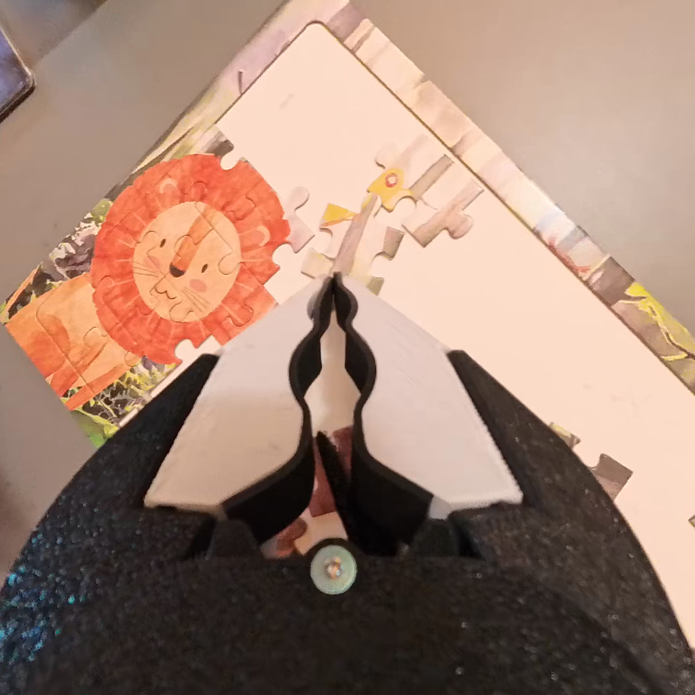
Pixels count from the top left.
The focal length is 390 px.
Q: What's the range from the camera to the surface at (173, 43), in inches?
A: 6.5
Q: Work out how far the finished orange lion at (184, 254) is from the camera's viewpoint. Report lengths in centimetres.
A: 17.2
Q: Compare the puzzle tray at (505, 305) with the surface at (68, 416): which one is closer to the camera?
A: puzzle tray at (505, 305)
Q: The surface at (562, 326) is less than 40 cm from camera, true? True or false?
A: True
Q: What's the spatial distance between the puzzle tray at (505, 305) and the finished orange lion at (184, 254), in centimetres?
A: 13.8
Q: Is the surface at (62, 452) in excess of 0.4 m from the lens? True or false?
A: False
